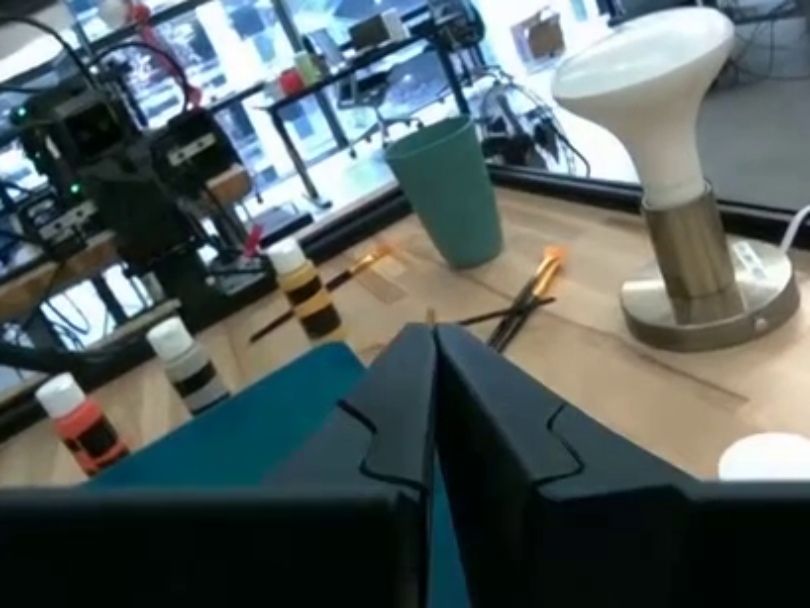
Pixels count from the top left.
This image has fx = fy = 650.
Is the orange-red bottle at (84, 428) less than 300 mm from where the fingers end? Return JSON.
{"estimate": false}

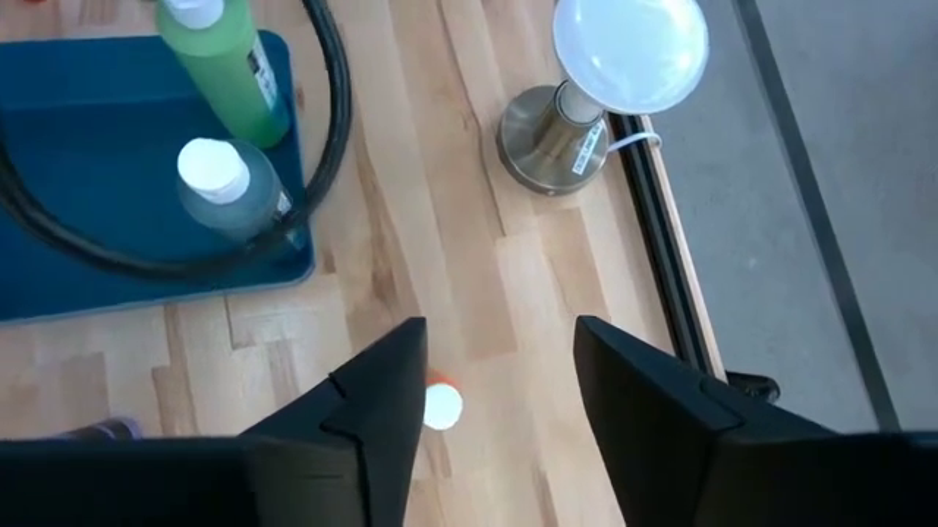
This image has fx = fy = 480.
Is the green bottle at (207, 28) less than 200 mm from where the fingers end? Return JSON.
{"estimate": false}

